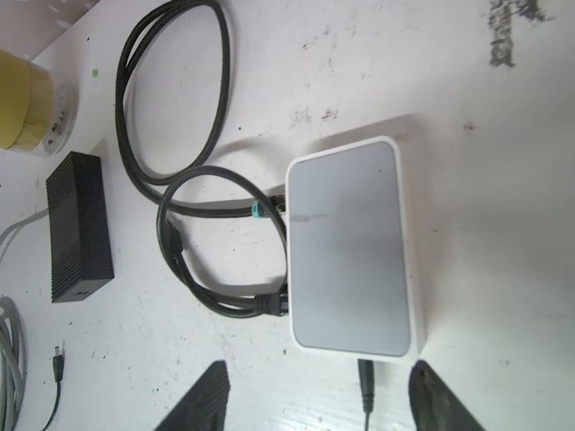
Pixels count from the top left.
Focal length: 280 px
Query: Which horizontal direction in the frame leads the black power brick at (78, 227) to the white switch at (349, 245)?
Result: Right
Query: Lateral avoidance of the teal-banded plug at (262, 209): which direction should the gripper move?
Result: Right
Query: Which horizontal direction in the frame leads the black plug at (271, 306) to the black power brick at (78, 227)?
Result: Left
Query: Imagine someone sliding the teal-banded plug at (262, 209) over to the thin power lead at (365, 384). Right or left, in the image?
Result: Right
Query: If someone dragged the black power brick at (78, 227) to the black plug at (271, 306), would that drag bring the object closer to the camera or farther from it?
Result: Closer
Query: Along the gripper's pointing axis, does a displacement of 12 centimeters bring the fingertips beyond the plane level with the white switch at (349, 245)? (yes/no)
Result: Yes
